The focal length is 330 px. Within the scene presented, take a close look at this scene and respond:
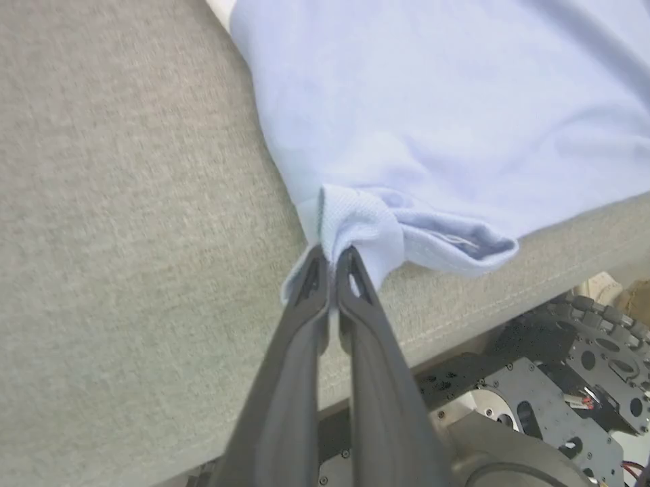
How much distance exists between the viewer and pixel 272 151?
0.14m

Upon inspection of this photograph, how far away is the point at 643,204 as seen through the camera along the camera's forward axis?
229 mm

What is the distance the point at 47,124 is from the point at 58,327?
0.266 feet

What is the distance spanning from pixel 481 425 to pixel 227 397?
28.3 cm

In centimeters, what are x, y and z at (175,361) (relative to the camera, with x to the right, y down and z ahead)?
(-6.4, 5.0, 14.0)

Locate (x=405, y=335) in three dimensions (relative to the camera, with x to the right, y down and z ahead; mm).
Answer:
(43, 49, 177)

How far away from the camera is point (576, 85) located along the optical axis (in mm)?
206

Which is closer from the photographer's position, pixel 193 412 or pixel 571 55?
pixel 193 412

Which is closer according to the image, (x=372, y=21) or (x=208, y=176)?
(x=208, y=176)

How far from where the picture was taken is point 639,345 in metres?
0.40

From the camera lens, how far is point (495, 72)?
0.19m

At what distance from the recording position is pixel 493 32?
191mm

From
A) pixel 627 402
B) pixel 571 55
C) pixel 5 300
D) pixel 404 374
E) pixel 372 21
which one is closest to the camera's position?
pixel 404 374

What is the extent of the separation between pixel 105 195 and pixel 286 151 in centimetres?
7.7

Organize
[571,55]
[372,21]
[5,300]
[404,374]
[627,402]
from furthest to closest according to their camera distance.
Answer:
[627,402]
[571,55]
[372,21]
[5,300]
[404,374]

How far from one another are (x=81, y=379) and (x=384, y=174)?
0.15 m

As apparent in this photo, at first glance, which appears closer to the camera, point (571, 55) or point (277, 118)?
point (277, 118)

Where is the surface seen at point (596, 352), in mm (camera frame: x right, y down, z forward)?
(340, 137, 407)

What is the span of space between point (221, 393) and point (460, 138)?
174 mm

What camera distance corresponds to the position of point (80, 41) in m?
0.13

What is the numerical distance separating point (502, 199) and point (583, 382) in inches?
14.56

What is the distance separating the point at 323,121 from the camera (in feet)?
0.49

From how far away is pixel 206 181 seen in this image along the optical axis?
14.1 centimetres
